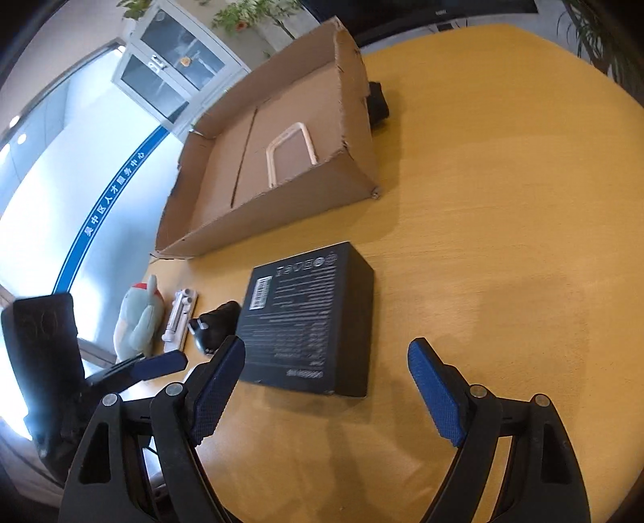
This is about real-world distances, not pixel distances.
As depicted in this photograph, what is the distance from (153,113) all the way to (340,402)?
2.052 meters

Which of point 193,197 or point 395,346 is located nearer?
point 395,346

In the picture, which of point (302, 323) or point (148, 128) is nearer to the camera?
point (302, 323)

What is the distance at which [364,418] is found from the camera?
0.511 ft

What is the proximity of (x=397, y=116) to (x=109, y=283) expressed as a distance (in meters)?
1.684

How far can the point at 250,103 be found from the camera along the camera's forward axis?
452 mm

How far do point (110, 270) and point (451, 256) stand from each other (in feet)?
5.635

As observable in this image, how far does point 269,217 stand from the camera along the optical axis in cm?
28.7

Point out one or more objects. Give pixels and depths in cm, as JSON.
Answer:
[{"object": "grey plush toy", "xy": [139, 322], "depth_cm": 37.1}]

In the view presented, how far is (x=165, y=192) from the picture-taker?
4.772 feet

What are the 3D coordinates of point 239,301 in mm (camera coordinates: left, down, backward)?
(105, 36, -305)

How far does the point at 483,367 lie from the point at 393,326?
0.245ft

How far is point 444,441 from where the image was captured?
0.385 ft

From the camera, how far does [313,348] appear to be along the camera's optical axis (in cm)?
15.2

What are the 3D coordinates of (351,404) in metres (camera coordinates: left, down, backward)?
(-0.022, 0.097, -0.166)

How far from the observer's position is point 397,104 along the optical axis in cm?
32.4

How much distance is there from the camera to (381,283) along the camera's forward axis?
0.661ft

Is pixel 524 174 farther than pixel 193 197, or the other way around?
pixel 193 197
